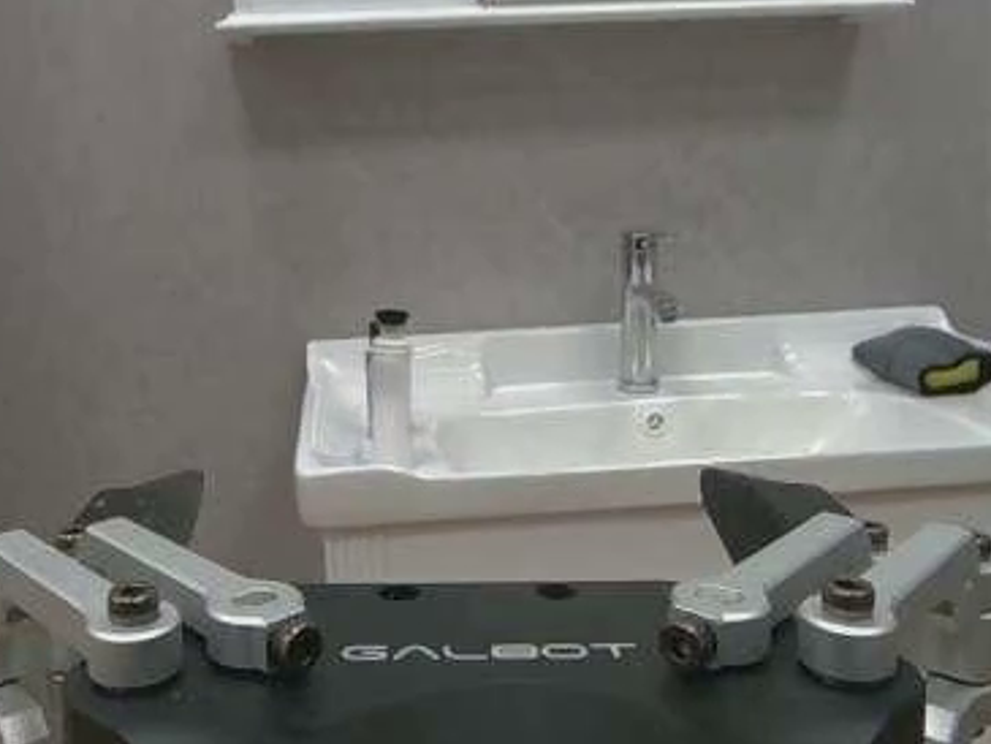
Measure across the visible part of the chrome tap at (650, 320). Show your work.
Actual size ~ 19.2 cm
Edge pixels: (650, 232), (650, 392)
Size in pixels = 392 - 232 = 160 px
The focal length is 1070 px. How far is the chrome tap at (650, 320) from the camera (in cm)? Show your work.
Distance = focal length * actual size / size in pixels = 1070 * 19.2 / 160 = 128.4 cm
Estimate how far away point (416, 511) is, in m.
0.849
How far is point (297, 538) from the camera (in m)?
1.325
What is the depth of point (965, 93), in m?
1.334
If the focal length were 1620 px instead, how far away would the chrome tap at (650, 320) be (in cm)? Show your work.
Distance = focal length * actual size / size in pixels = 1620 * 19.2 / 160 = 194.4 cm
